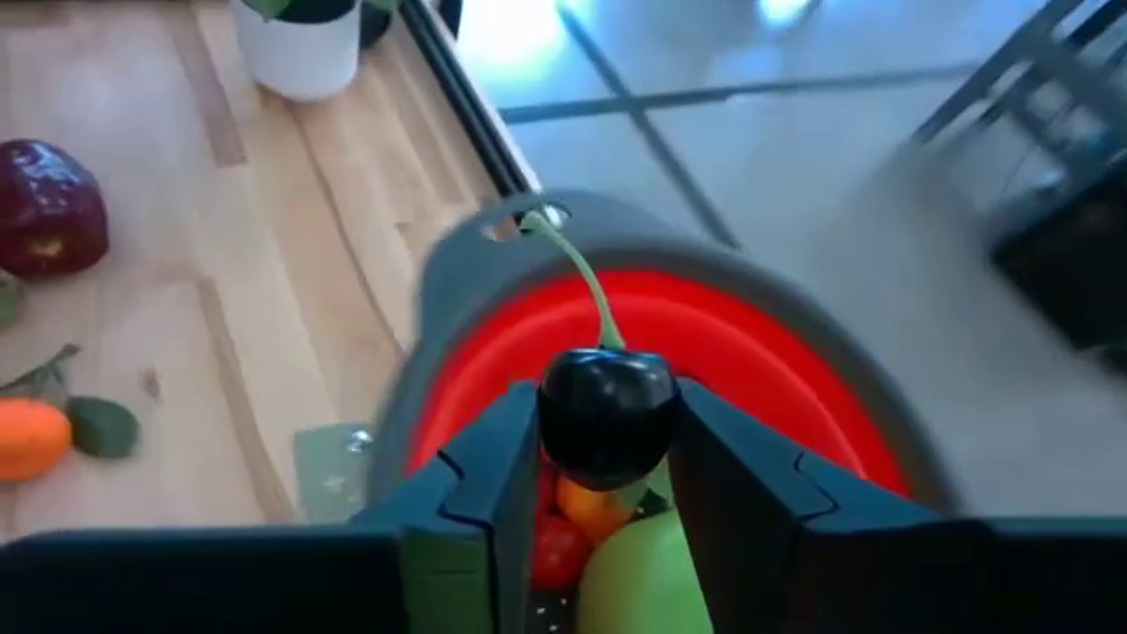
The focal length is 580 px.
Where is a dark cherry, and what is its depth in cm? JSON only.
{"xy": [608, 395], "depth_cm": 9.4}
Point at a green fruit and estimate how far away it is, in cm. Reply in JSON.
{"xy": [640, 589], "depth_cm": 16.2}
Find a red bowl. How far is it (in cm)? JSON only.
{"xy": [726, 344], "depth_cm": 24.1}
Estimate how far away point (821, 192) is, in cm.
207.6
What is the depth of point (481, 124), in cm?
52.5
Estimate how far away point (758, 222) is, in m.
1.893
